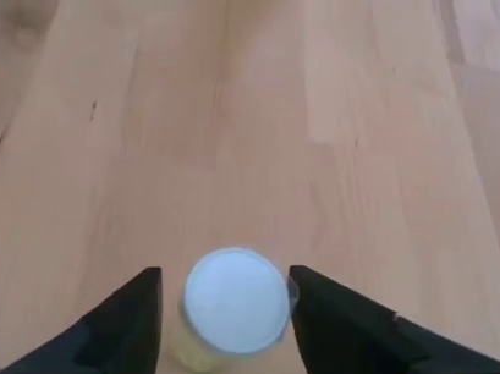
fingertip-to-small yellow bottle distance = 2 cm
